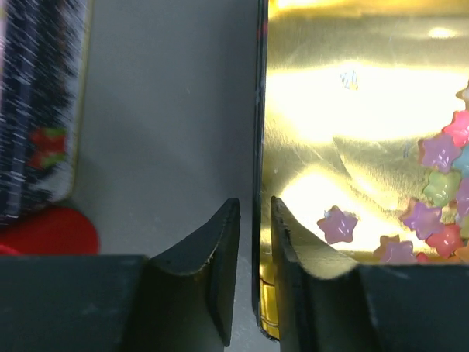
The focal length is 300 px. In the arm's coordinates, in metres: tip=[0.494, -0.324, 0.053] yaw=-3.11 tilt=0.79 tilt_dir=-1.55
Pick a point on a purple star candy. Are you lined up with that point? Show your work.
Purple star candy: at (439, 150)
Spot straight below the gripper: (253, 196)
Error right in the picture ≈ 0.106 m
Error up in the picture ≈ 0.027 m
Picture right, in the arm's axes = (cos(yaw), sin(yaw)) = (cos(-3.11), sin(-3.11)) = (-1.000, -0.032)
Picture up, in the arm's axes = (-sin(yaw), cos(yaw)) = (0.032, -1.000)
Move = error right × picture right + error up × picture up = 0.106 × (-1.000, -0.032) + 0.027 × (0.032, -1.000) = (-0.105, -0.030) m
New position = tip + move = (0.494, -0.324) + (-0.105, -0.030) = (0.389, -0.354) m
Distance to move = √((-0.105)² + (-0.030)²) = 0.109 m
Lined up (within 0.02 m)? 0.109 ≥ 0.02, so no
